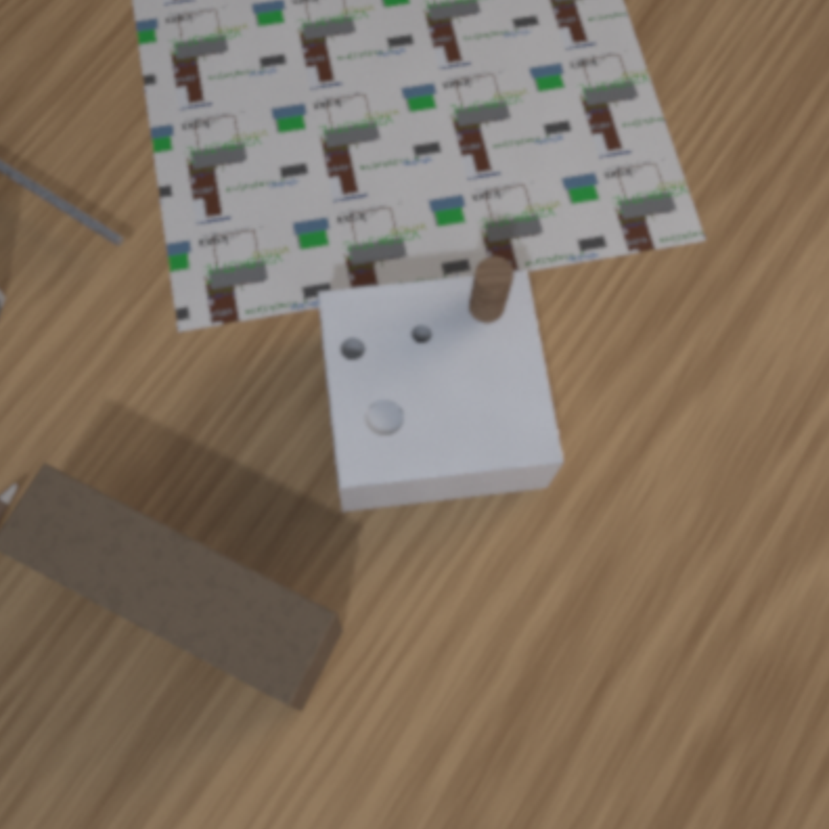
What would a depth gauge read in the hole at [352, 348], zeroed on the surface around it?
11 millimetres.
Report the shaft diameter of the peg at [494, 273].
13 millimetres.
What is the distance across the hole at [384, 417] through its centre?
13 millimetres.
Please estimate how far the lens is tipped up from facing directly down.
20 deg.
